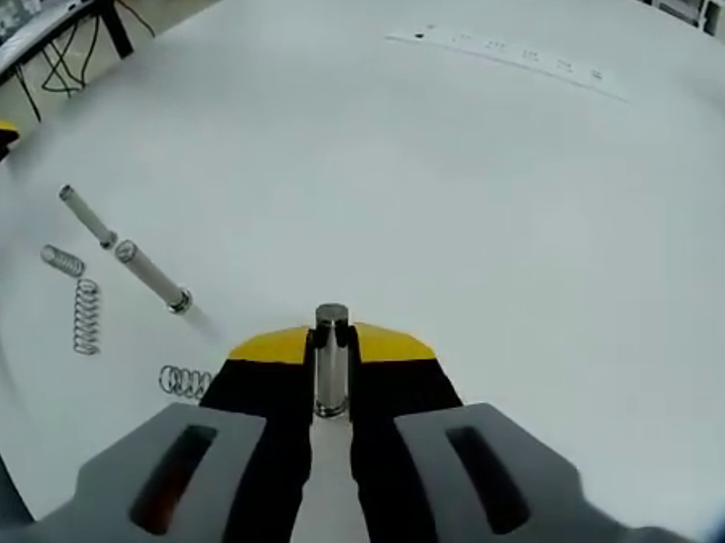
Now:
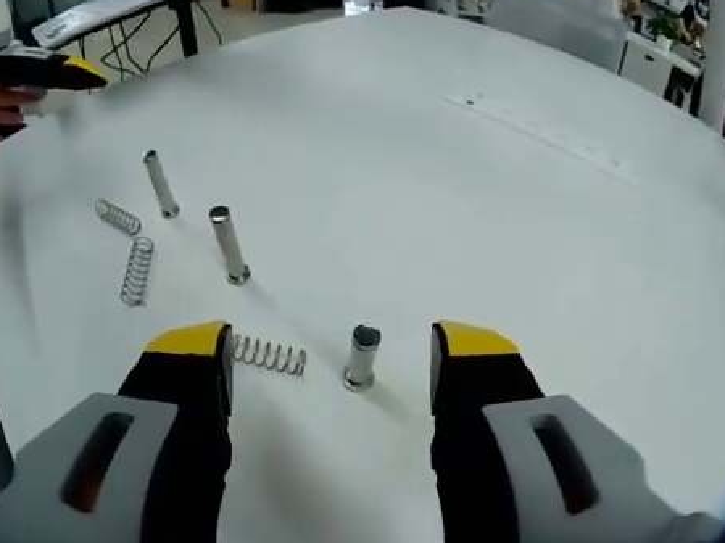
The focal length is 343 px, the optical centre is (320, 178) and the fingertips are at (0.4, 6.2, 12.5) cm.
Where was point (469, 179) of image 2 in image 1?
[430, 127]
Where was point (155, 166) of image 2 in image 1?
[78, 202]
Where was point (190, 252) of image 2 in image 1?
[133, 283]
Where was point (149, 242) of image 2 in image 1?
[90, 283]
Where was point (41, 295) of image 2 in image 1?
[14, 355]
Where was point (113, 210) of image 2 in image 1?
[58, 254]
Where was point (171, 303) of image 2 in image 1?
[121, 346]
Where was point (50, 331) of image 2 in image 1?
[30, 393]
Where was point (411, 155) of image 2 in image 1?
[358, 112]
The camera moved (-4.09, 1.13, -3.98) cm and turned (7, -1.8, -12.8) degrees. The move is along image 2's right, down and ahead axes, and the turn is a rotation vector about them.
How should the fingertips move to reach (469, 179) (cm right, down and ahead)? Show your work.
Match in image 1: (430, 127)
Lens distortion: too large to triangulate
Estimated depth ≈ 29.2 cm
Right of the camera ≈ 13.6 cm
Down from the camera ≈ 0.1 cm
Offset = (right, down, depth) - fingertips = (13.6, 0.1, 29.2) - (0.4, 6.2, 12.5) = (13.2, -6.1, 16.7) cm
Between the fingers? no
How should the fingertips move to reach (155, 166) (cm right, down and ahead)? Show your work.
Match in image 1: (78, 202)
Lens distortion: too large to triangulate
Estimated depth ≈ 23.1 cm
Right of the camera ≈ -12.1 cm
Down from the camera ≈ -0.8 cm
Offset = (right, down, depth) - fingertips = (-12.1, -0.8, 23.1) - (0.4, 6.2, 12.5) = (-12.5, -7.0, 10.6) cm
Between the fingers? no
